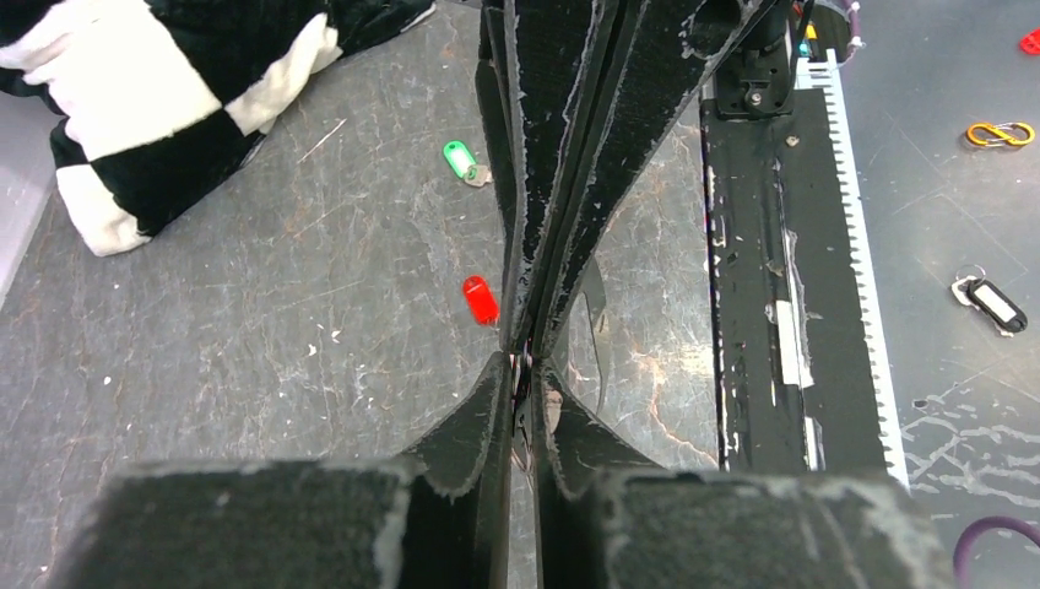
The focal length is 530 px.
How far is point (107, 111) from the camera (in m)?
0.46
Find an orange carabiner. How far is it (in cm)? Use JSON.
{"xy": [998, 131], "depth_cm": 45.9}
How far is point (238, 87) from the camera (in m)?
0.49
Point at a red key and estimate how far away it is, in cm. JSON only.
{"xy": [478, 293], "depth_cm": 47.0}
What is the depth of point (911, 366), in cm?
40.5
